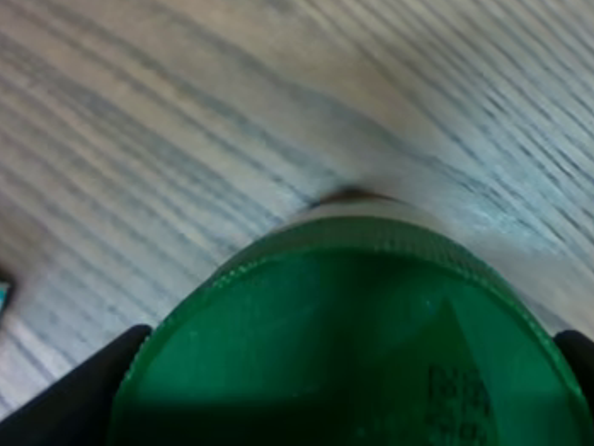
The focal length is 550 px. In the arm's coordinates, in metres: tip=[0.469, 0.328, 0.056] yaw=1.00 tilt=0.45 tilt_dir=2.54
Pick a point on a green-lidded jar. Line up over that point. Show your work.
Green-lidded jar: pixel (353, 351)
Going straight down, the gripper lands at: (368, 358)
Offset right in the picture ≈ -0.002 m
Offset up in the picture ≈ 0.008 m
Picture right, in the arm's axes = (cos(yaw), sin(yaw)) = (cos(1.00), sin(1.00)) = (0.540, 0.841)
Picture up, in the arm's axes = (-sin(yaw), cos(yaw)) = (-0.841, 0.540)
Move = offset right * picture right + offset up * picture up = -0.002 * (0.540, 0.841) + 0.008 * (-0.841, 0.540) = (-0.008, 0.003) m
Goal = tip + move = (0.469, 0.328) + (-0.008, 0.003) = (0.461, 0.331) m
Distance to move = sqrt((-0.008)^2 + 0.003^2) = 0.009 m
Already lined up (within 0.02 m)? 0.009 < 0.02, so yes
